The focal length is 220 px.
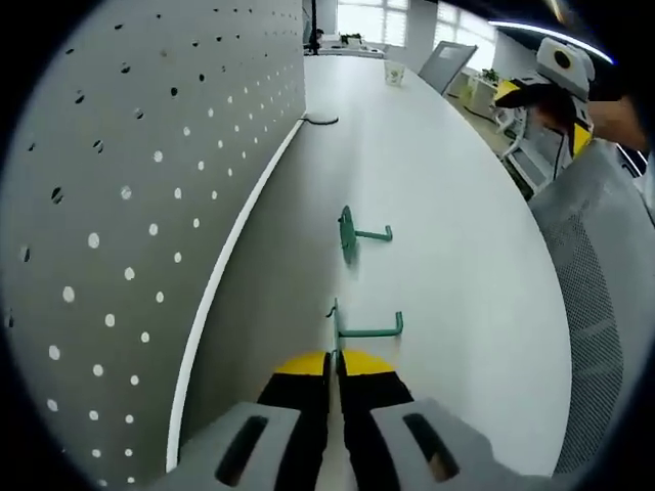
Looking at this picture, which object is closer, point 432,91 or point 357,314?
point 357,314

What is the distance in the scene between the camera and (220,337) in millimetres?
126

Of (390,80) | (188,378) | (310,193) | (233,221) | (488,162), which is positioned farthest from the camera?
(390,80)

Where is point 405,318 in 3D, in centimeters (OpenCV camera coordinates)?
(5.1, 4.6, 13.6)

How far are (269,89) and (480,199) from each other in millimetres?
265

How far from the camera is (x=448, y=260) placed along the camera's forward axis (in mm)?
162

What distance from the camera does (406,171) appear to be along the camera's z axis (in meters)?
0.229

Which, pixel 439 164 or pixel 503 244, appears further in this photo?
pixel 439 164

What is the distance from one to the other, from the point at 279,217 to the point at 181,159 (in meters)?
0.104

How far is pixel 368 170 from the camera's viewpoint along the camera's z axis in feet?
0.742

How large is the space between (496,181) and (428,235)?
192 millimetres

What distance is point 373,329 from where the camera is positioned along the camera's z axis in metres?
0.132

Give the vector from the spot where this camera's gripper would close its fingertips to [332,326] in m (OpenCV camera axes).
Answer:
(0.003, -0.001, 0.009)

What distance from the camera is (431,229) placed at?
18.0 cm

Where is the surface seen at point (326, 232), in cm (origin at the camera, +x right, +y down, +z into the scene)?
(-0.3, -1.4, 17.6)

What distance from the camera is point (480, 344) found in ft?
0.397

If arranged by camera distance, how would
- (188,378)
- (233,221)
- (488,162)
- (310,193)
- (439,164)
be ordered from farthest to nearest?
(488,162) > (439,164) > (310,193) > (233,221) > (188,378)

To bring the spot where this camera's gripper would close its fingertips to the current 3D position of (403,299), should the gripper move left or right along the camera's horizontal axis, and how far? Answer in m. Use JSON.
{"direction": "right", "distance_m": 0.054}

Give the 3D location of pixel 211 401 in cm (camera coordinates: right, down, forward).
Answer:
(-7.8, 9.8, 9.9)

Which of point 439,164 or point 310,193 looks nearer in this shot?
point 310,193

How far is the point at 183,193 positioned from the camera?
0.327 ft

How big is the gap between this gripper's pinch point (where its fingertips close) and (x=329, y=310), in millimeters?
19

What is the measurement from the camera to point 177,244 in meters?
0.101

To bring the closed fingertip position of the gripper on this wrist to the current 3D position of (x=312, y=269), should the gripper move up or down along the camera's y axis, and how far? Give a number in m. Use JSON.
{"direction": "up", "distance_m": 0.037}

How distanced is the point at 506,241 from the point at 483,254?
4.7cm

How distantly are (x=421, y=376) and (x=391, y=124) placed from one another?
0.353 meters

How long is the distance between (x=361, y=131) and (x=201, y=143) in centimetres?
24.6
